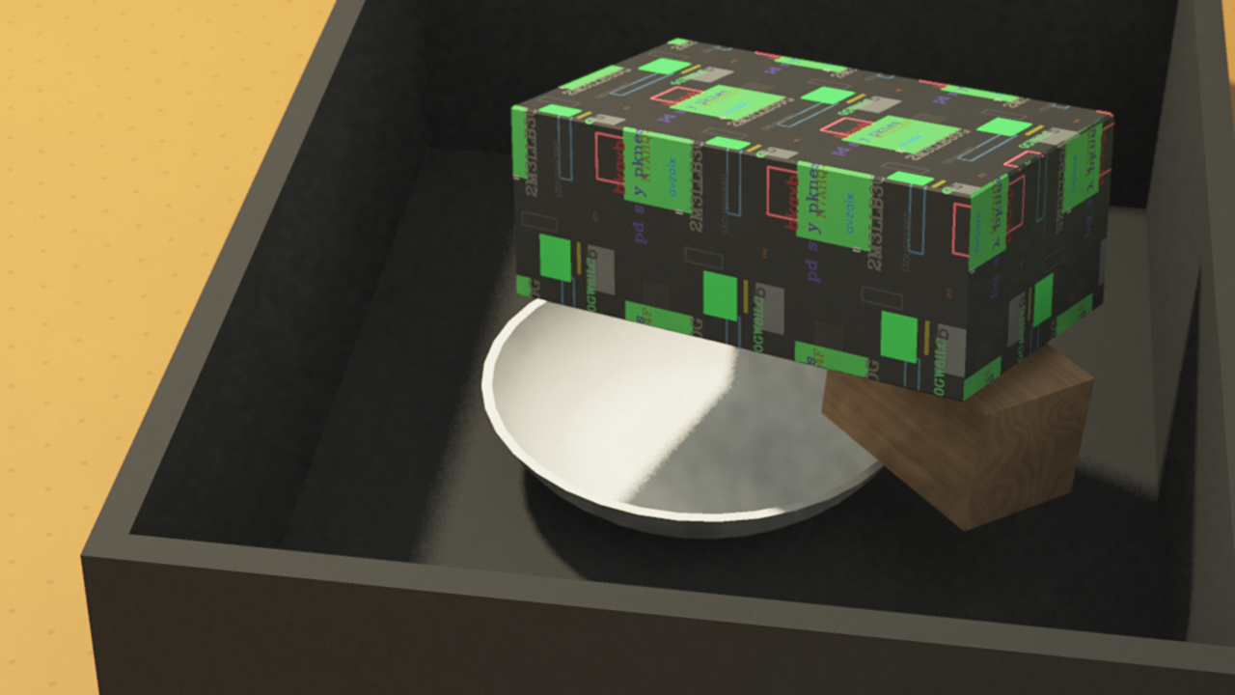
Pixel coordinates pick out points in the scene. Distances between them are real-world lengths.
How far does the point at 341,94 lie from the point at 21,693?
0.731ft

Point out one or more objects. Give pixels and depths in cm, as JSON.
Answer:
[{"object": "bowl", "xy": [667, 426], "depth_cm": 91.1}]

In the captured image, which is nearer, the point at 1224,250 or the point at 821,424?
the point at 1224,250

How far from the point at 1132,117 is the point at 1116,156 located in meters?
0.018

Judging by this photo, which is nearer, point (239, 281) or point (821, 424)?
point (239, 281)

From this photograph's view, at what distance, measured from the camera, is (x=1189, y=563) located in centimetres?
78.3

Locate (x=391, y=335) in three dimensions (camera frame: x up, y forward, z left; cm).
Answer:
(0.4, 95.8, 8.1)

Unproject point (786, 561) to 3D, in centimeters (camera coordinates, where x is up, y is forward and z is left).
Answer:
(-6.8, 86.1, -5.4)

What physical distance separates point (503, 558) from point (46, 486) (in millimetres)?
157

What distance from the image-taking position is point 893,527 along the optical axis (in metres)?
0.876

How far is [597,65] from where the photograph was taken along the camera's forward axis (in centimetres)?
102.8

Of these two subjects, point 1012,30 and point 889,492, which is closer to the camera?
point 889,492

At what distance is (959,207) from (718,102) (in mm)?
110

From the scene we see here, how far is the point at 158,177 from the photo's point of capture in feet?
3.431

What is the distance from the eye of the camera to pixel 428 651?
0.683 meters

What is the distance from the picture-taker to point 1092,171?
0.807 m

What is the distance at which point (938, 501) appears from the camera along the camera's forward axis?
82.5 centimetres

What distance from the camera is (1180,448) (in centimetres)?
83.5
